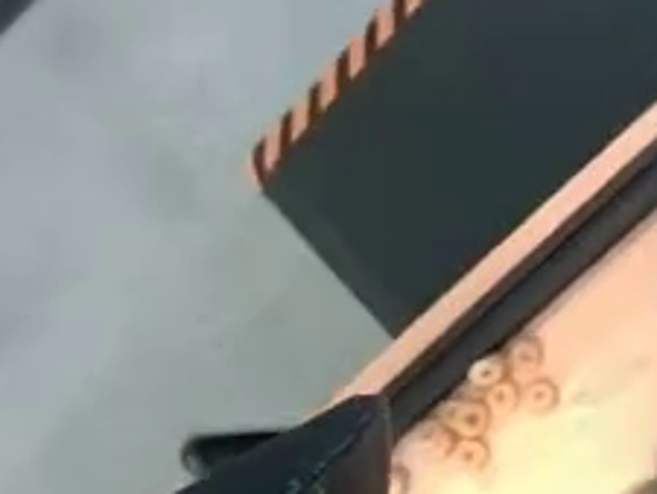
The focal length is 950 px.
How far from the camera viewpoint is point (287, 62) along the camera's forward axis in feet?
5.10

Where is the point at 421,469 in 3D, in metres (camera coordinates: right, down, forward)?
(0.045, 0.106, 0.453)

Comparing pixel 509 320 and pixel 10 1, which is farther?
pixel 10 1

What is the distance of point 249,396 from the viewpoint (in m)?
1.48

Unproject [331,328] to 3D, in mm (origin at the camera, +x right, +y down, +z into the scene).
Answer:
(10, 121, 1433)

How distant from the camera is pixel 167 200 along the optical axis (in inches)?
63.53

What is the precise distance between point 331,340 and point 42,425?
20.46 inches

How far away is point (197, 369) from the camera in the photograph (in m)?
1.53

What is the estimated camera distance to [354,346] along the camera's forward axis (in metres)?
1.41

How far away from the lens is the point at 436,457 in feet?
1.47

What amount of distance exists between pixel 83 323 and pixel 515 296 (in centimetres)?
130.4

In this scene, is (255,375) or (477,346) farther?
(255,375)

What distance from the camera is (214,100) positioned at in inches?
63.22

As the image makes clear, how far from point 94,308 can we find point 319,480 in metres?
1.60

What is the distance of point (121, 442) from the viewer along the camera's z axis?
1.57 metres

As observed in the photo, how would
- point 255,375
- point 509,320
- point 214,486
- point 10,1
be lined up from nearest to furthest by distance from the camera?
point 214,486
point 509,320
point 255,375
point 10,1

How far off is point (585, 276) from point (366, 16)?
1.14 m

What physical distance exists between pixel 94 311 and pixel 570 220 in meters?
1.31

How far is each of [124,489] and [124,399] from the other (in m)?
0.14

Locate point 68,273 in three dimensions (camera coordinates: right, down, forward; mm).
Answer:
(-404, 44, 1680)

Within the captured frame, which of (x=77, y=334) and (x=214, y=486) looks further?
(x=77, y=334)

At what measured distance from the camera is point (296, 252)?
1485 millimetres

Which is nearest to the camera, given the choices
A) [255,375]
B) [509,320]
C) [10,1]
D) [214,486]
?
[214,486]
